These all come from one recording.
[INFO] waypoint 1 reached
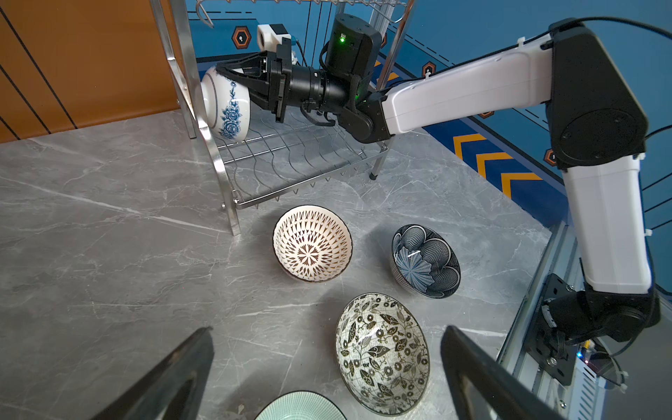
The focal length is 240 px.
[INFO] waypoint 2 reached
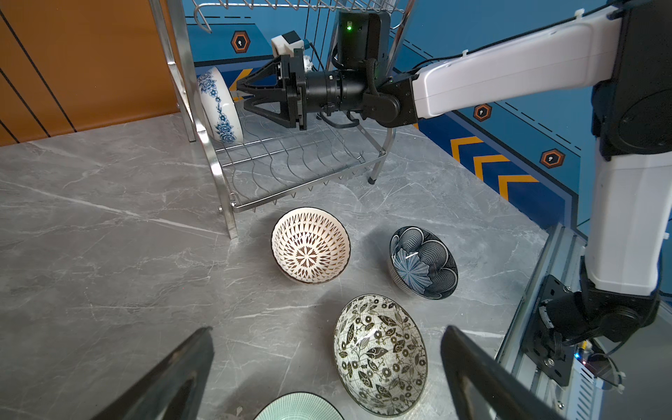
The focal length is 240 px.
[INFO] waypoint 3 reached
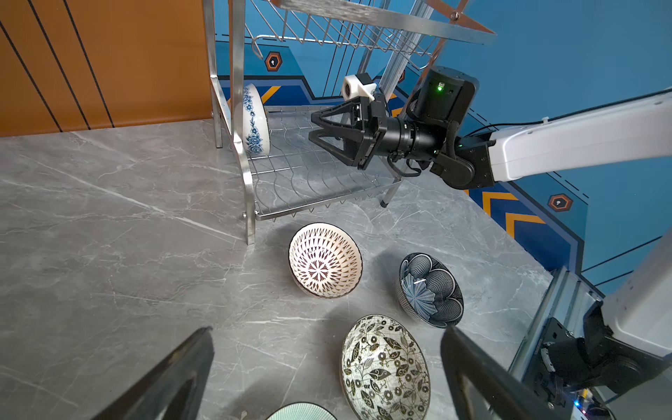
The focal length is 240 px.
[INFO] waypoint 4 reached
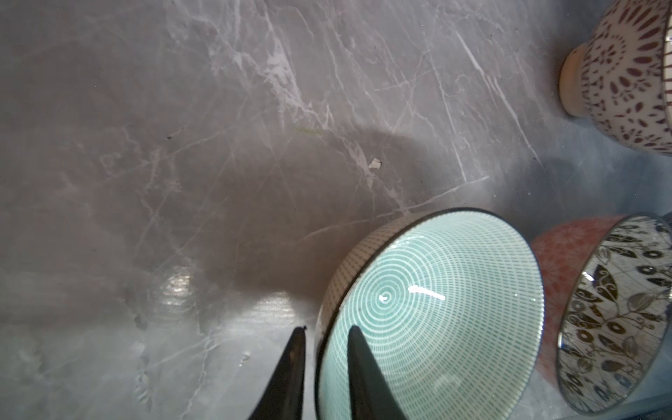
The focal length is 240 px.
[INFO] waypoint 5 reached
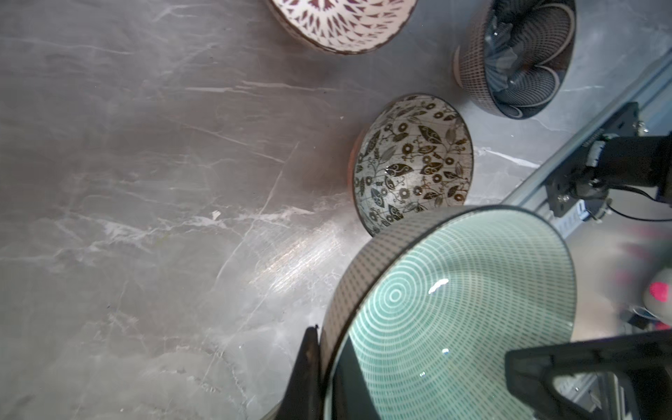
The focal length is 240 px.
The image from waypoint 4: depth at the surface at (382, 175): 13.9 centimeters
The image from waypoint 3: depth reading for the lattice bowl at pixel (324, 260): 39.3 centimeters
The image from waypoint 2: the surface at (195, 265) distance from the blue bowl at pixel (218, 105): 22.6 centimeters
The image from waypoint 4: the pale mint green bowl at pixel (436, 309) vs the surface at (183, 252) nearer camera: the surface at (183, 252)
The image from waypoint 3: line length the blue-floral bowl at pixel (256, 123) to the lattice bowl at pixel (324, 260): 24.0 centimeters
